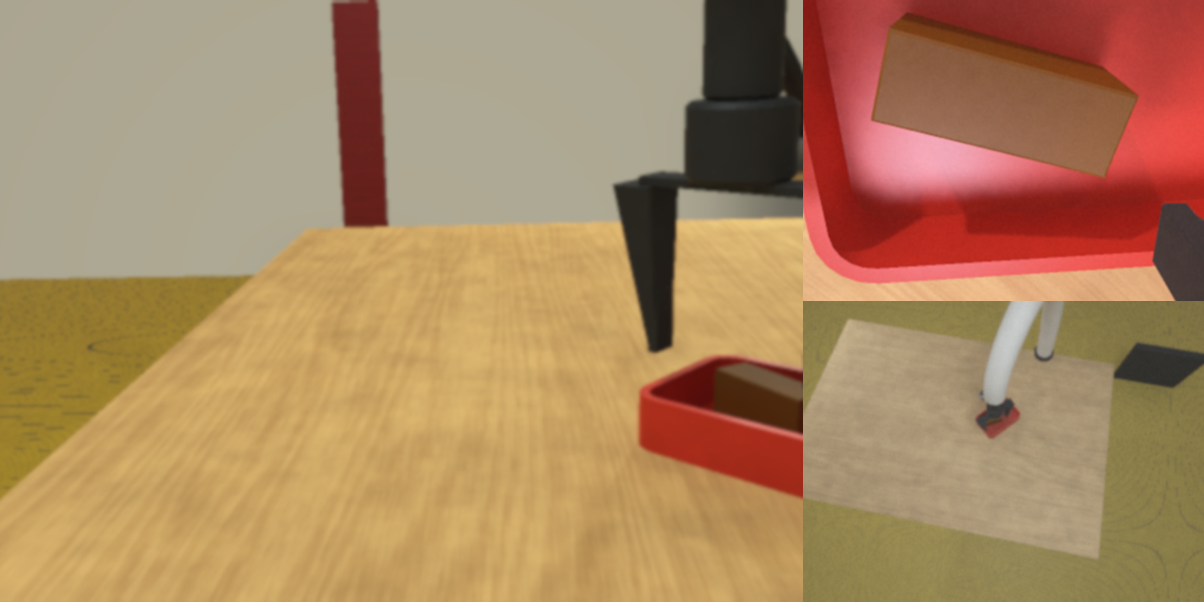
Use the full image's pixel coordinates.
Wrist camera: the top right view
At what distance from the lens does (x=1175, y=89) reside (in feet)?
0.52

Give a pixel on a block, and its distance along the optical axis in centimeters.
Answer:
[1000,96], 11.7 centimeters

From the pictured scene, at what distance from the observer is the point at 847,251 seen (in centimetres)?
14.6

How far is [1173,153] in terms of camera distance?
0.555 ft

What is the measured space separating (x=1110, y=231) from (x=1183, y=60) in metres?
0.06

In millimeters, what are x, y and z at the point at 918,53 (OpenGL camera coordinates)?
(-21, 24, -111)

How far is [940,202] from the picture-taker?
0.560ft

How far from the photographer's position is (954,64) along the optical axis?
11.3cm

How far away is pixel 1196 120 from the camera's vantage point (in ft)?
0.54

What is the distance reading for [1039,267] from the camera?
148 millimetres

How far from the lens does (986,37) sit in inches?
5.53

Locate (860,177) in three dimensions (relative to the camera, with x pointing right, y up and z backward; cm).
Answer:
(-5.3, -1.0, -16.5)

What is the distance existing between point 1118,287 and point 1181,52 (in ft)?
0.33
